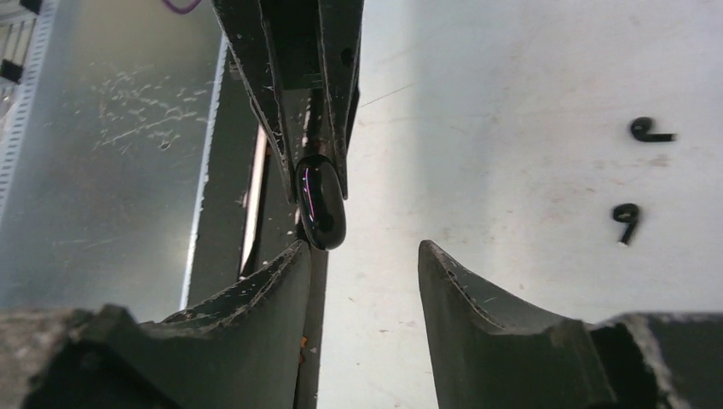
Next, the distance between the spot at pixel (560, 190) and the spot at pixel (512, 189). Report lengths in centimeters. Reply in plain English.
Between the spot at pixel (560, 190) and the spot at pixel (512, 189), the distance is 3.6 cm.

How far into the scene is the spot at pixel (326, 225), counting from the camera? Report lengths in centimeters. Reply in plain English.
The depth of the spot at pixel (326, 225) is 18.9 cm.

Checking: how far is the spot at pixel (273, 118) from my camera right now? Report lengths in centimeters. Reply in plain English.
Relative to the camera, the spot at pixel (273, 118) sits at a depth of 19.0 cm.

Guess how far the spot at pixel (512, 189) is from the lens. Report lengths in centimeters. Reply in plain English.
The spot at pixel (512, 189) appears at a camera distance of 30.5 cm.

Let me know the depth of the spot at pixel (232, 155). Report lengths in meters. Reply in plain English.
The depth of the spot at pixel (232, 155) is 0.400 m.

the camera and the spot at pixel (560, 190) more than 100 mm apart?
Yes.

